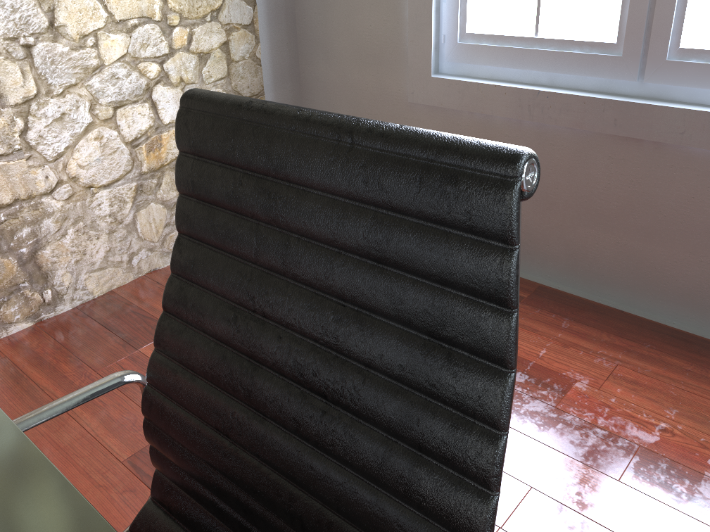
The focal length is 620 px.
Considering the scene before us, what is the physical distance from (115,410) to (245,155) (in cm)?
137

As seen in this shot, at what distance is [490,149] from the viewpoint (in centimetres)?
46

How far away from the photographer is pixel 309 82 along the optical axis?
277 centimetres

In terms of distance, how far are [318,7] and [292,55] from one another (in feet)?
0.83

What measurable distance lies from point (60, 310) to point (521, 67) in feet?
6.04

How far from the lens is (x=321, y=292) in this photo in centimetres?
62

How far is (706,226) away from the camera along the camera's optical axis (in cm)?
189

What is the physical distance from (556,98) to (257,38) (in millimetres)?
1242

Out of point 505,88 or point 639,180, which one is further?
point 505,88

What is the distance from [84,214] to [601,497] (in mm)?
1830

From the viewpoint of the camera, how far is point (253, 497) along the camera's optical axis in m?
0.70

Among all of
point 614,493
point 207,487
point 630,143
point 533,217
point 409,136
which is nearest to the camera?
point 409,136

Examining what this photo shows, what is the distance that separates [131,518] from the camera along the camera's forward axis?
145 cm

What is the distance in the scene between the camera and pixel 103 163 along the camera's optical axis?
2.19m

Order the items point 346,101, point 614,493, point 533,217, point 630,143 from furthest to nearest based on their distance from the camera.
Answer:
1. point 346,101
2. point 533,217
3. point 630,143
4. point 614,493

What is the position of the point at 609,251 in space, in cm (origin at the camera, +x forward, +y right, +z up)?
(213, 87, 5)

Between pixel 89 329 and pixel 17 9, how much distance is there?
104 centimetres

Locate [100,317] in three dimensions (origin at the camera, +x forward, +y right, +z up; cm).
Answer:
(220, -89, -18)

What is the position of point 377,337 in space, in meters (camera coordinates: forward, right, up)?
(0.58, 0.02, -0.07)

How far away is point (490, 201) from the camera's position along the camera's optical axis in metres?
0.46

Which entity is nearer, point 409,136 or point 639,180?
point 409,136

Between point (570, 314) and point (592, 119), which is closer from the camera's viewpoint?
point (592, 119)

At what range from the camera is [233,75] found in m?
2.49
